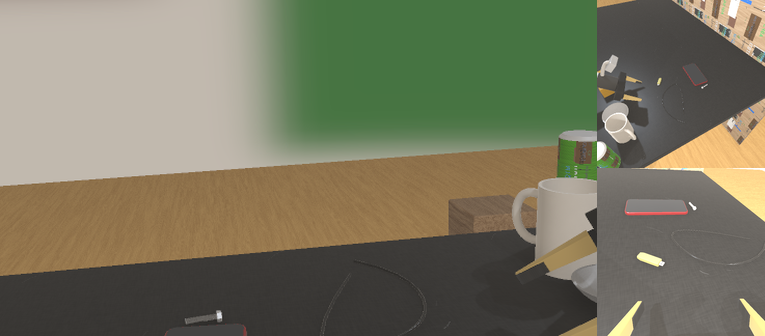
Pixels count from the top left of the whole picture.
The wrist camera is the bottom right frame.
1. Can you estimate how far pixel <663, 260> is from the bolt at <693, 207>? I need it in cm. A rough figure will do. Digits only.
20
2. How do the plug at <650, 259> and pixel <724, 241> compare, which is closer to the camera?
plug at <650, 259>
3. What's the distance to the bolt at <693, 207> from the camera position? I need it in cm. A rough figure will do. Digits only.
37
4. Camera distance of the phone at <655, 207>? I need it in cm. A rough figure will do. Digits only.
35
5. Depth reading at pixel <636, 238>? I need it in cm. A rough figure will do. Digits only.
27
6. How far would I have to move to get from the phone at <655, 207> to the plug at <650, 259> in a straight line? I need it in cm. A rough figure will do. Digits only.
18
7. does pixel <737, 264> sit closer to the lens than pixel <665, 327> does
no
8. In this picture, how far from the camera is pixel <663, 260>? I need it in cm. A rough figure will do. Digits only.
23
